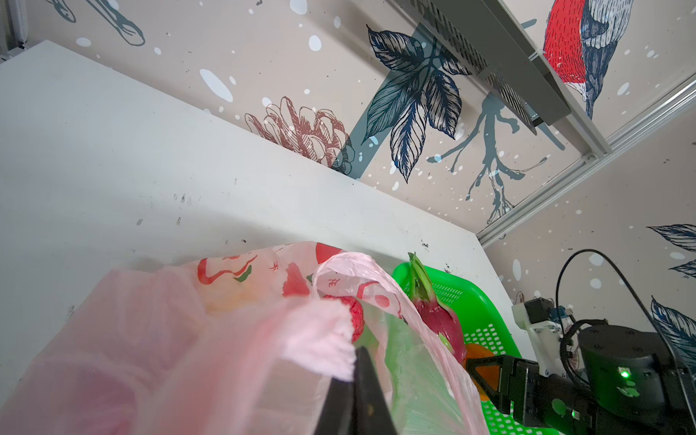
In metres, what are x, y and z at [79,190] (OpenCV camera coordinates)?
(-0.308, -0.030, 0.296)

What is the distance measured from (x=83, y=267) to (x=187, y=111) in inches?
12.19

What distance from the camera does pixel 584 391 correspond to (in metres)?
0.278

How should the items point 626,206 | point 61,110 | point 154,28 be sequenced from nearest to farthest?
point 61,110 → point 154,28 → point 626,206

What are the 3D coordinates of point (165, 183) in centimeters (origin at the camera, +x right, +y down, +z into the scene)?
(-25.6, -4.5, 36.0)

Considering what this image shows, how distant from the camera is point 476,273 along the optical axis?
2.457 ft

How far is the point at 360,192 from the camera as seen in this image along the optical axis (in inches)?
25.46

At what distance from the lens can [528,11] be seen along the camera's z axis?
1.545 feet

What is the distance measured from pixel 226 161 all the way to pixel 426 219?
566 mm

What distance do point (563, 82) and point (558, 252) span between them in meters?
0.447

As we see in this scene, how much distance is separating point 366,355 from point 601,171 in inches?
37.94

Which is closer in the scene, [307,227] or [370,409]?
[370,409]

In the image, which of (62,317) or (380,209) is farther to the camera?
(380,209)

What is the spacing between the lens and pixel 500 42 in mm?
336

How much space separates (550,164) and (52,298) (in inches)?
40.95

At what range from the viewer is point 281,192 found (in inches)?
18.94

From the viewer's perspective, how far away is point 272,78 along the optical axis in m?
0.491

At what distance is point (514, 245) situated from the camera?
868 millimetres

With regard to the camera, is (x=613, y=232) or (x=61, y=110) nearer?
(x=61, y=110)

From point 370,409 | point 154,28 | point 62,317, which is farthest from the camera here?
point 154,28

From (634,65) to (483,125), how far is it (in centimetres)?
33.5

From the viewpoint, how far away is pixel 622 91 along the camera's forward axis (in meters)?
0.606

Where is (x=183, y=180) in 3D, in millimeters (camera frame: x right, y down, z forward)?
(-243, -51, 380)
